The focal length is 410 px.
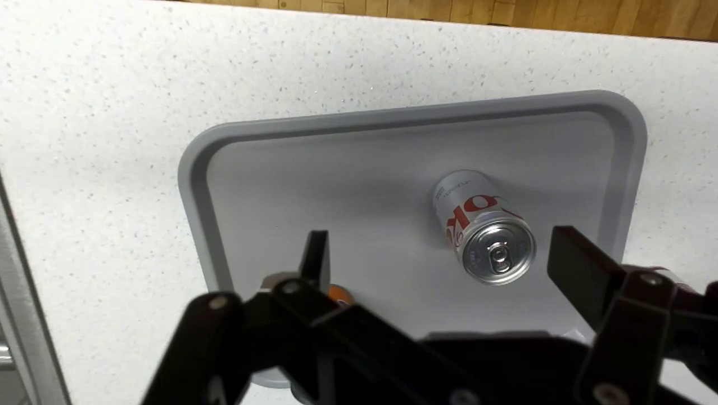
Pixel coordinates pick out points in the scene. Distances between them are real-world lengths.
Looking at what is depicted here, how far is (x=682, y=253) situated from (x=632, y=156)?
15.2 cm

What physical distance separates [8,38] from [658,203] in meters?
0.592

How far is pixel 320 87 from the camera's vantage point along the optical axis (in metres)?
0.346

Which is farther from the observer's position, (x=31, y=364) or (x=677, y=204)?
(x=31, y=364)

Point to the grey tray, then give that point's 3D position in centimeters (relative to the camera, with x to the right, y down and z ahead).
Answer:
(347, 169), at (-1.0, -3.0, 37.6)

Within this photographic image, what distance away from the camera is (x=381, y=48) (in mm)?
335

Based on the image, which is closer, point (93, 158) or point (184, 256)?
point (93, 158)

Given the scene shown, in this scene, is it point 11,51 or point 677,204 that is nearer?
point 11,51

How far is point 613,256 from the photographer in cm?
41.2

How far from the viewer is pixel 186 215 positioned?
372 mm

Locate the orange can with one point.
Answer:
(340,294)

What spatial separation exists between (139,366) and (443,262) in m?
0.358

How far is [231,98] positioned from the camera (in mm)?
347

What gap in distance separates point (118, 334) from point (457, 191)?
387mm

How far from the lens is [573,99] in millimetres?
341

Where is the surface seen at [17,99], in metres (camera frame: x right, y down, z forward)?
(-0.282, -0.085, 0.341)

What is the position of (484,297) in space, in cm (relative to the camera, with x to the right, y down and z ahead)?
(13.6, 10.3, 44.5)

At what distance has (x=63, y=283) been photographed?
1.367 feet

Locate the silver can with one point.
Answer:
[477,216]

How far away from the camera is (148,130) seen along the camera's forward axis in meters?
0.356
